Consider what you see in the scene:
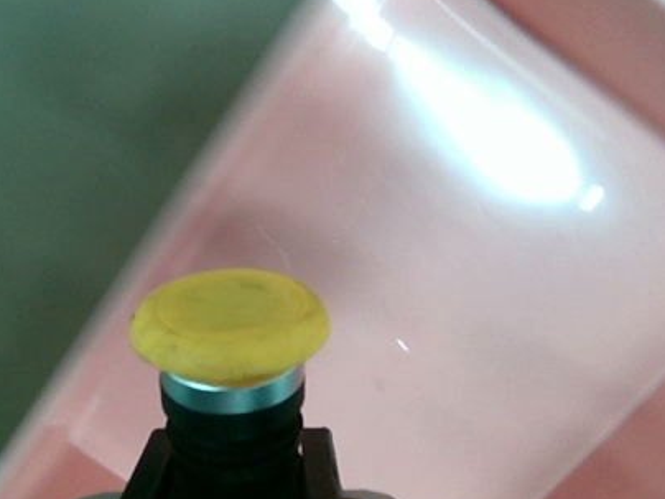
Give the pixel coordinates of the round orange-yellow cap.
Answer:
[231, 323]

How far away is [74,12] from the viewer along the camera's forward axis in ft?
0.887

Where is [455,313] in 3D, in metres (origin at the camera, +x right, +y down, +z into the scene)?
(0.057, 0.030, 0.307)

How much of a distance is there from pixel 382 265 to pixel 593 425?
0.431ft

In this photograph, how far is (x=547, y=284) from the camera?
302 millimetres

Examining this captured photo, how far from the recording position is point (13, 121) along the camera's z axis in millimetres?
285

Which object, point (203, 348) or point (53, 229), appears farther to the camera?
point (53, 229)

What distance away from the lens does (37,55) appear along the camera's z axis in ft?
0.905

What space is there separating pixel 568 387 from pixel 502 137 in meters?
0.127

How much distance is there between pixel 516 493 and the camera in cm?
33.5

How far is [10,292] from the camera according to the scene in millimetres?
310

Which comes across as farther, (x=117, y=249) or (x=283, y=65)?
(x=117, y=249)

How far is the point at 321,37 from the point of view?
270mm

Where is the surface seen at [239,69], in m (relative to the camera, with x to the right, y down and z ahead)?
(-0.041, -0.079, 0.277)

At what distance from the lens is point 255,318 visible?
0.136 metres

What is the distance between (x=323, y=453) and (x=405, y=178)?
165 mm

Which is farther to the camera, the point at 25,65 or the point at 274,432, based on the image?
the point at 25,65

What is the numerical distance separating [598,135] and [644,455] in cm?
14.3
